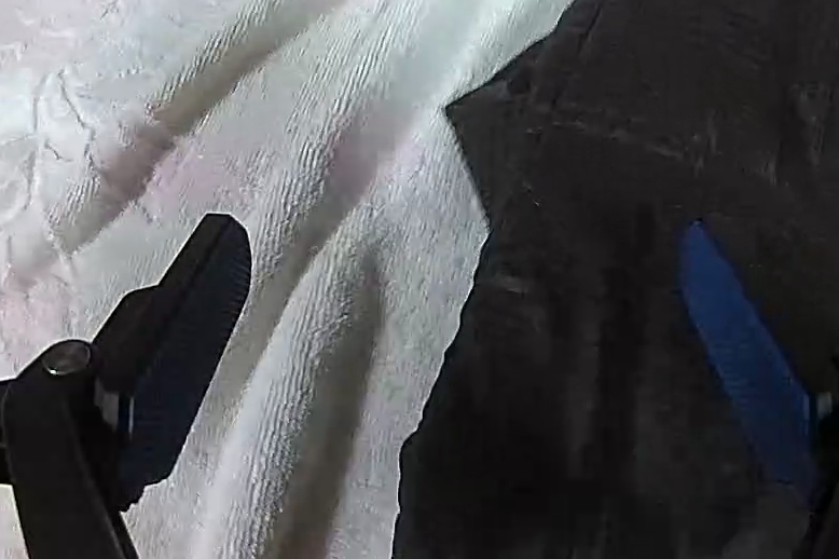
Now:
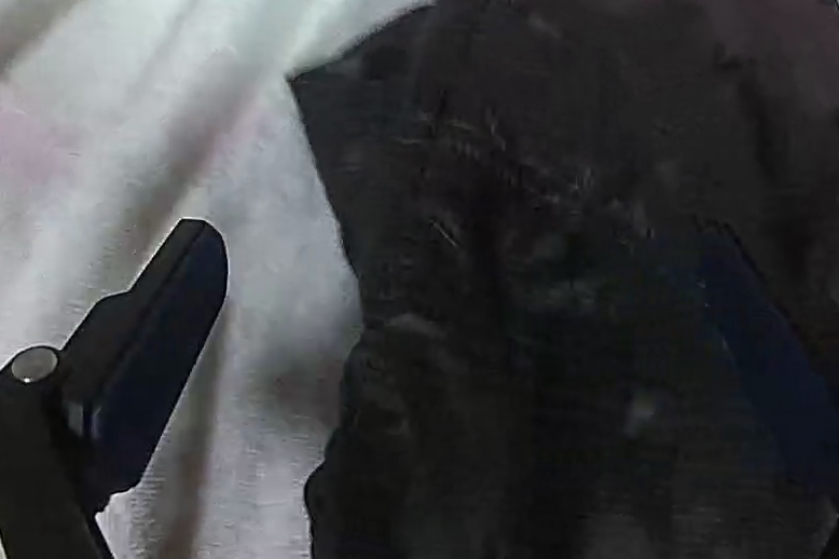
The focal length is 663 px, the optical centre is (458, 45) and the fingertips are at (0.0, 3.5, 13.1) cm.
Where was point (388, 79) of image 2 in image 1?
[527, 92]
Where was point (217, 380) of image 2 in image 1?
[367, 378]
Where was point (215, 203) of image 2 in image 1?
[371, 222]
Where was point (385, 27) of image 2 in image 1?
[527, 51]
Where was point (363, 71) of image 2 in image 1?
[507, 92]
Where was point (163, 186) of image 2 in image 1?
[323, 208]
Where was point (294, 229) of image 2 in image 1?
[449, 243]
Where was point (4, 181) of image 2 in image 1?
[190, 213]
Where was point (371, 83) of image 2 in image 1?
[511, 99]
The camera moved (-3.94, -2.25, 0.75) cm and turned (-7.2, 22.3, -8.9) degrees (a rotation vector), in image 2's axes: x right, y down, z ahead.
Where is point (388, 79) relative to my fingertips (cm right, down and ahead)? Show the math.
Same point in image 1: (527, 92)
Lens distortion: small
With the camera's turn undone = (527, 92) rotated by (7.2, -22.3, 8.9) degrees = (262, -2)
Parallax in x = 262 - 388 = -126 px
Pixels from centre = 262 - 458 = -196 px
Depth = (focal length * move right - pixels from centre * move ahead) / parallax = (663 * (-3.94) - (-196) * 0.75) / (-126) = (-2612.22 - (-147)) / (-126) = -2465.22 / (-126) = 19.6 cm
Right of the camera = (x - centre x) * depth / focal length = (388 - 458) * 19.6 / 663 = -2.1 cm
Down from the camera = (y - centre y) * depth / focal length = (79 - 45) * 19.6 / 663 = 1.0 cm
From the fingertips = (right, down, depth) - fingertips = (-2.1, 1.0, 19.6) - (0.0, 3.5, 13.1) = (-2.1, -2.5, 6.5) cm
Would the fingertips close on that exact spot? no
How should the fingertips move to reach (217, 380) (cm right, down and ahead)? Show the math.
Same point in image 1: (367, 378)
Lens distortion: too large to triangulate
Depth by eye ≈ 14.5 cm
Right of the camera ≈ -6.1 cm
Down from the camera ≈ 8.5 cm
From the fingertips = (right, down, depth) - fingertips = (-6.1, 8.5, 14.5) - (0.0, 3.5, 13.1) = (-6.1, 5.0, 1.4) cm
Would the fingertips close on that exact spot? no
